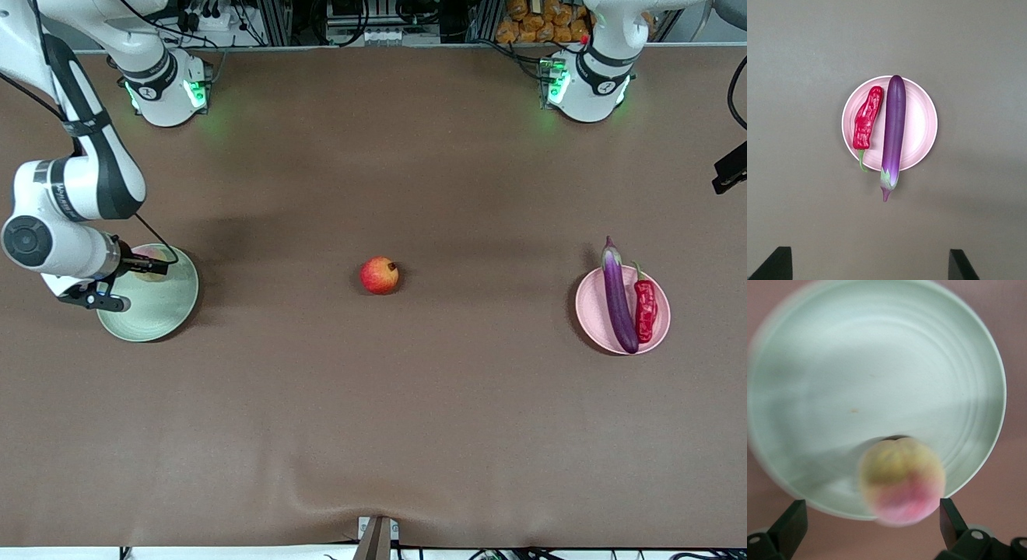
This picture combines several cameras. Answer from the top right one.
Are you pointing at the eggplant at (892, 129) closely enough that the miss is under 0.05 meters? (yes/no)
no
how much to nudge the hand left or right for the pink plate at (923, 126)
A rough figure will do.
Just about 0.09 meters to the right.
The pink plate at (923, 126): how far above or below the gripper axis, as the wrist camera sees it? A rough figure will do.
Jog 0.10 meters up.
